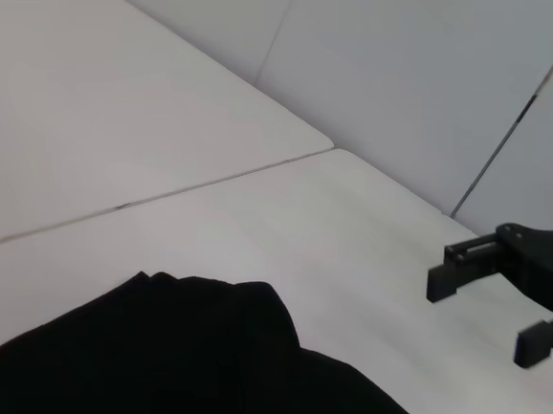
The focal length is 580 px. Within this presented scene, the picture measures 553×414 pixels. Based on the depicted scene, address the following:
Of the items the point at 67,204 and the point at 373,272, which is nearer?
the point at 67,204

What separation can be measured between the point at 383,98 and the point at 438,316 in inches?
14.99

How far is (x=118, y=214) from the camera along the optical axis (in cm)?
48.0

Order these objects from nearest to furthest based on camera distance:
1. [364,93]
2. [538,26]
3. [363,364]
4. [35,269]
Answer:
[35,269]
[363,364]
[538,26]
[364,93]

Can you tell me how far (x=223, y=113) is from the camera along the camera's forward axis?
2.541 ft

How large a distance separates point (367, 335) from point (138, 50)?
546mm

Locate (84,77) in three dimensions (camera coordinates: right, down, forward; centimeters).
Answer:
(-22.0, -14.8, 67.4)

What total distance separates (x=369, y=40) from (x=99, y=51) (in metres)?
0.371

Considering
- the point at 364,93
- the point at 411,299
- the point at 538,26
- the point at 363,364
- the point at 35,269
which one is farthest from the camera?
the point at 364,93

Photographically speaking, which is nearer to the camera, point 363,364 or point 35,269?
point 35,269

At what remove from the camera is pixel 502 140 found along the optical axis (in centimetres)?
78.1

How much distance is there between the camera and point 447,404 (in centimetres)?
46.4

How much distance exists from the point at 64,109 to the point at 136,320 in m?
0.290

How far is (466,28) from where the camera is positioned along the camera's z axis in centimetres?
76.9

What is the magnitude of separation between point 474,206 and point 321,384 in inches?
19.88

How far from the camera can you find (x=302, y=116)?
3.002 feet

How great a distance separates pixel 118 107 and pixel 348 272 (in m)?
0.311

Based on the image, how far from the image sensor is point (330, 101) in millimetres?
888

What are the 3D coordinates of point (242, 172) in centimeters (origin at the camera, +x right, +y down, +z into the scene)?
(-3.8, -3.9, 65.2)

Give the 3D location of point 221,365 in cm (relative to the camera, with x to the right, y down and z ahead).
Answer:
(-3.6, 10.3, 38.1)

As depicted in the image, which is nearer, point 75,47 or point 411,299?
point 411,299

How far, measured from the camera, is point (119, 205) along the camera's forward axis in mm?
493

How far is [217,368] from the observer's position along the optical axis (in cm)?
37.9
